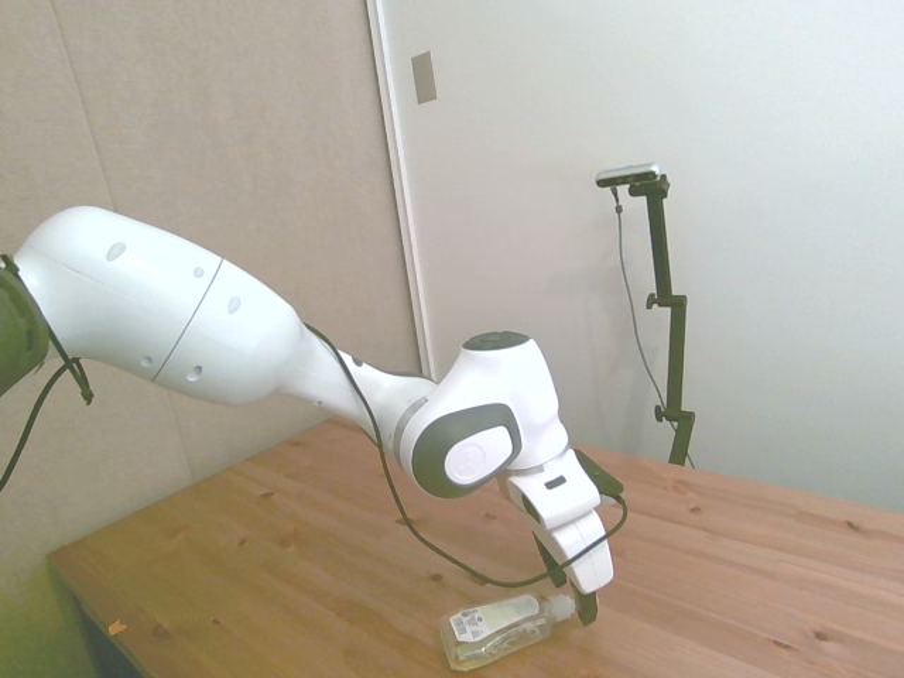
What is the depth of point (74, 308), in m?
0.362
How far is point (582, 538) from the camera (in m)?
0.524
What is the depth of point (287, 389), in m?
0.523
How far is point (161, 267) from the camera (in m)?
0.383
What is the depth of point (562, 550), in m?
0.524
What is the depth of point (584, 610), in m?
0.595
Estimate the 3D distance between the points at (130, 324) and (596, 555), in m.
0.442
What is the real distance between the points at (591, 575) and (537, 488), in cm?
9.4
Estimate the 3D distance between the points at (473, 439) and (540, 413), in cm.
8.0
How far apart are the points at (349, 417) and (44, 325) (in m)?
0.299
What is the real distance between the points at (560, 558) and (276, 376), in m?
0.346
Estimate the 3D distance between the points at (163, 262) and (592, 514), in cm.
43.0
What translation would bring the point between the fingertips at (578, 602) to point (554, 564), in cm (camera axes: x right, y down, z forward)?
-2.3, -3.4, 2.7
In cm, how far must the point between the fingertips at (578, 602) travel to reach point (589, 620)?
5.3
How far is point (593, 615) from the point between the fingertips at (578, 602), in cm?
5.5
